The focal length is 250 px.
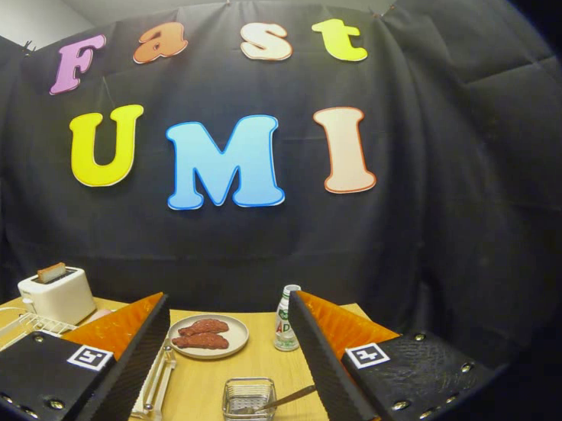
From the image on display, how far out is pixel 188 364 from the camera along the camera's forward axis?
16.35 inches

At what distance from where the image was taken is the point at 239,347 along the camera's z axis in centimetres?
47.3

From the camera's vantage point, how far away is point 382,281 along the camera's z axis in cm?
75.2

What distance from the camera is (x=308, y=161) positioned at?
28.32 inches

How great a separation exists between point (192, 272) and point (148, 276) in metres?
0.153

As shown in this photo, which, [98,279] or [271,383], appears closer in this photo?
[271,383]

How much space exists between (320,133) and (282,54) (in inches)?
14.19

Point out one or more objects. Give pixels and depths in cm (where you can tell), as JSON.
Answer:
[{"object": "white dish rack", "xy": [153, 385]}, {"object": "spoon", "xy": [284, 400]}, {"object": "small bottle", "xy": [283, 329], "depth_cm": 46.2}, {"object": "plate", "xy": [235, 341], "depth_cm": 51.2}, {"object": "wooden worktop", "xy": [196, 409]}, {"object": "small wire basket", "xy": [248, 403]}]

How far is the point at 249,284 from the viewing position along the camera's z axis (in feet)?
2.357

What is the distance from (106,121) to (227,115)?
1.416 ft

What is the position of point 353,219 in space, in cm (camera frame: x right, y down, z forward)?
(21.9, 3.2, 73.4)

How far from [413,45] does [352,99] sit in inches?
17.75

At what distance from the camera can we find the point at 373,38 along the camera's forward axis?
0.719 m

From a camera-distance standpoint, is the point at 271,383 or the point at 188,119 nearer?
the point at 271,383

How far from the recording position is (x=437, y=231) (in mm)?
710

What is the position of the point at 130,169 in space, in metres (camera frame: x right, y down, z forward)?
(-0.468, -0.145, 0.672)

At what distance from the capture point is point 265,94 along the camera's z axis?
2.309 feet
